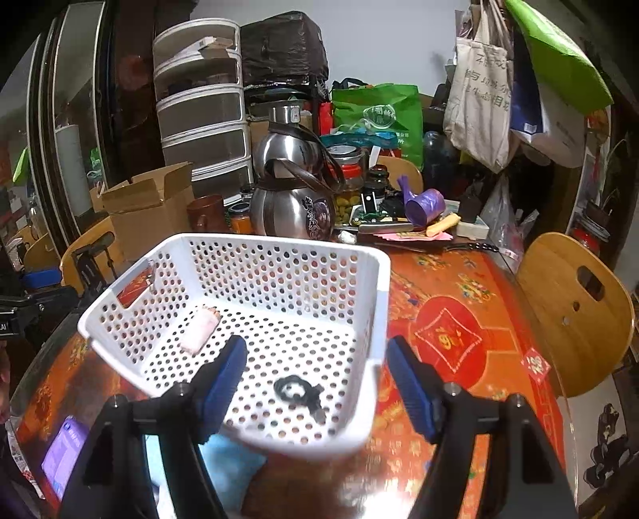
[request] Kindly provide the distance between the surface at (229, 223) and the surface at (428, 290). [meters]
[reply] 0.442 meters
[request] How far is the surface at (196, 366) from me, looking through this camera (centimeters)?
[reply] 26.9 centimeters
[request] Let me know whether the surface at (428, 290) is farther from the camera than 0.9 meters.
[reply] no
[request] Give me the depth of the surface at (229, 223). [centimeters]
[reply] 53.2 centimeters
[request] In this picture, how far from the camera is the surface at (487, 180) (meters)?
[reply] 0.633 meters
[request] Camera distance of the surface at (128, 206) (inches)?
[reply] 16.1 inches
